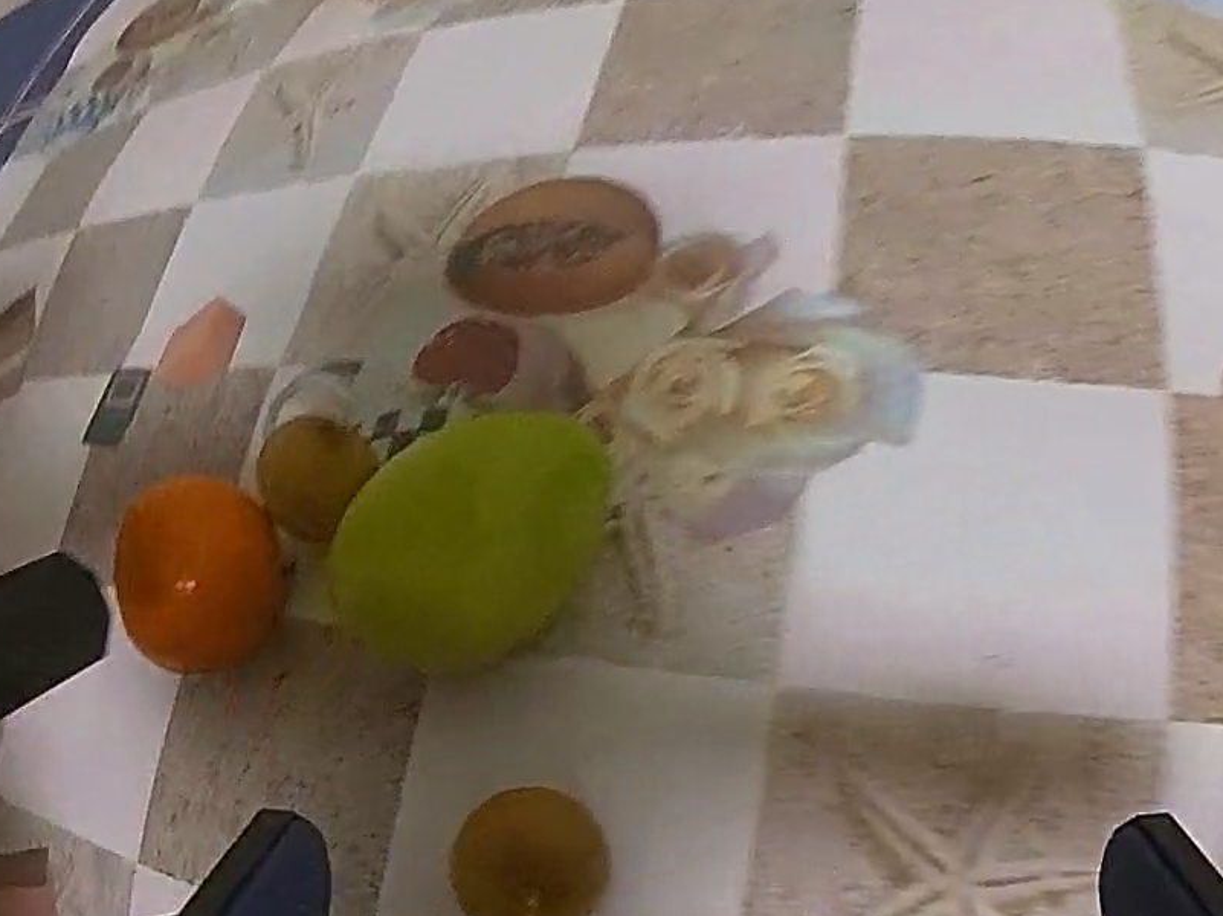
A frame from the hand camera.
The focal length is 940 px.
Question: For the log: distance between the green mango near x=478, y=528 and the orange near x=197, y=548? No need to be exact.
Answer: Around 6 centimetres.

Question: What width must the gripper clear to close on the green mango near x=478, y=528? No need to be exact.
Answer: Around 4 centimetres.

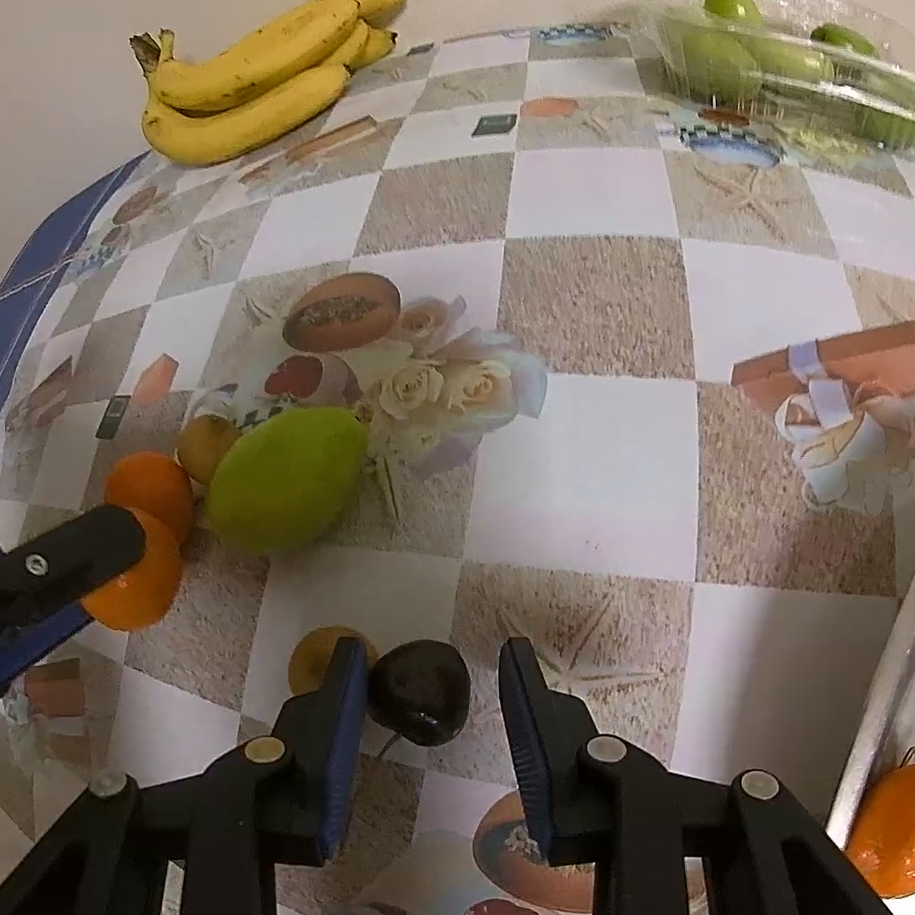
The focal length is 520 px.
Question: For the log: distance between the green fruit near x=286, y=477 and the dark fruit near x=418, y=684? No need to be exact.
Answer: Around 7 centimetres.

Question: What width must the gripper clear to close on the green fruit near x=286, y=477? No need to be exact.
Answer: Around 4 centimetres.

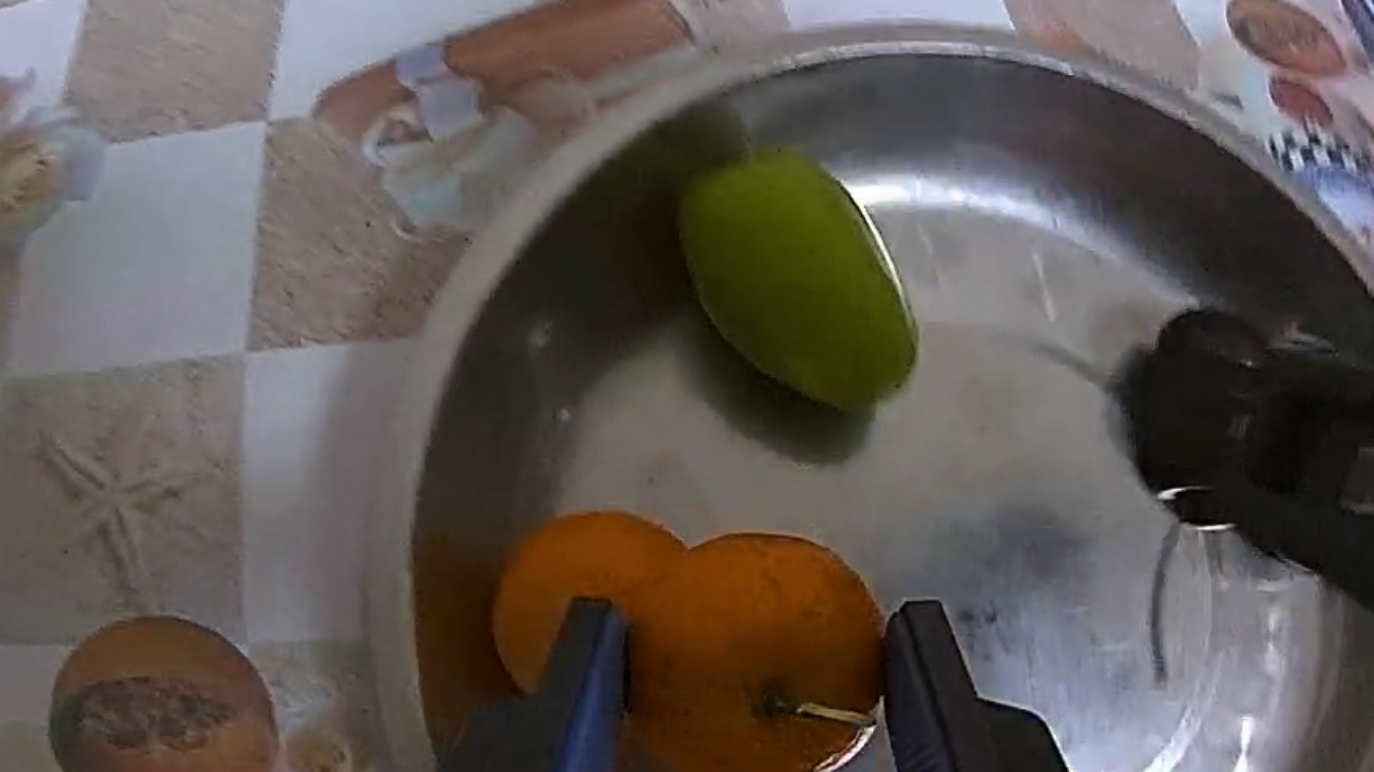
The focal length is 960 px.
Question: For the log: distance between the orange near x=573, y=558 and the green fruit near x=791, y=268? No need to be exact.
Answer: Around 7 centimetres.

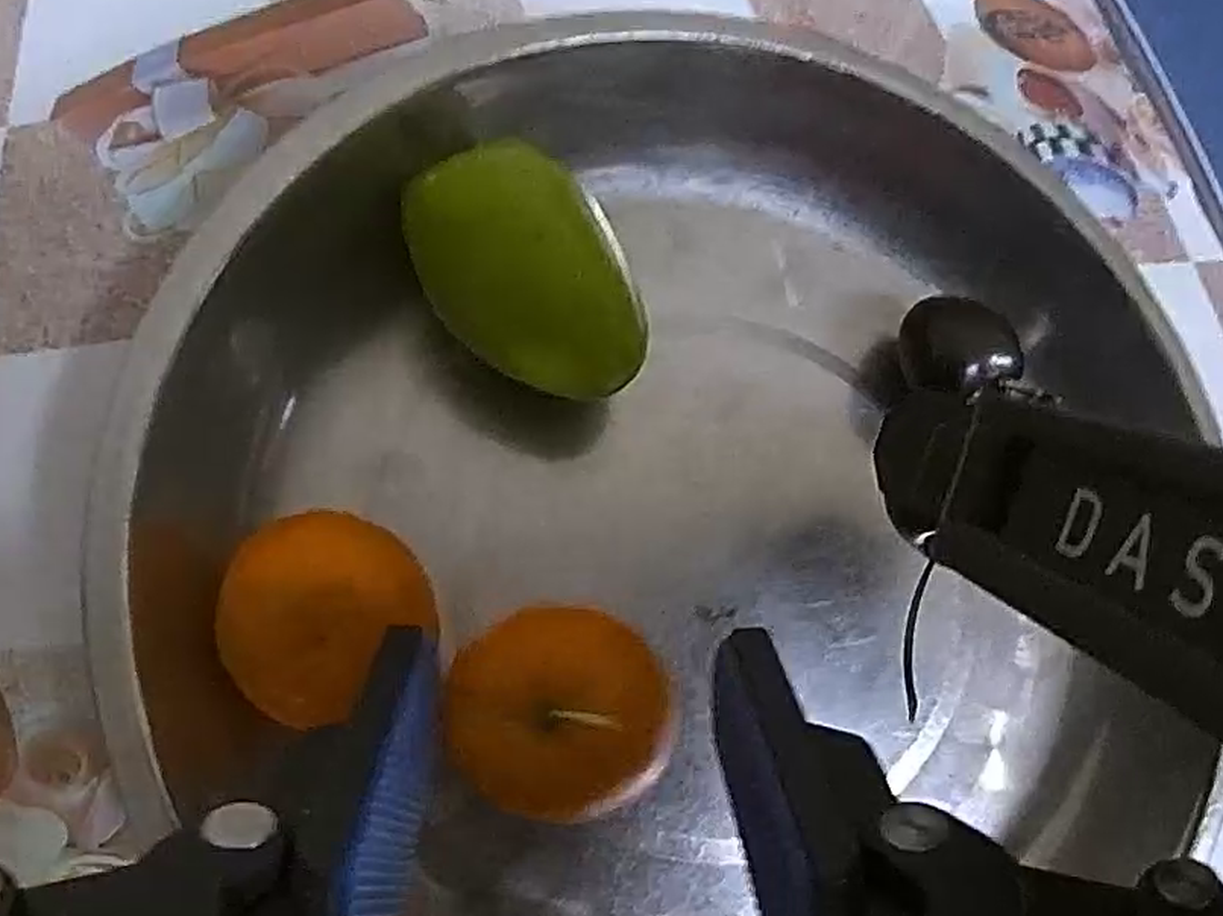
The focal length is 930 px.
Question: For the log: distance between the orange near x=308, y=599 and the green fruit near x=519, y=264? No need to be exact.
Answer: Around 7 centimetres.

